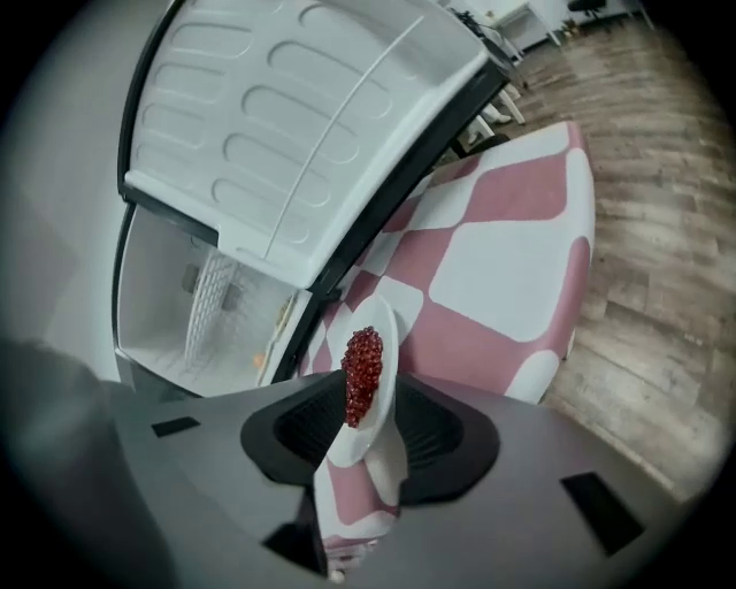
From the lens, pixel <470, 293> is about 10.9 cm away.
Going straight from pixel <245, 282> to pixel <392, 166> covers 51.0 cm.
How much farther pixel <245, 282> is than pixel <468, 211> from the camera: 31.3 cm.
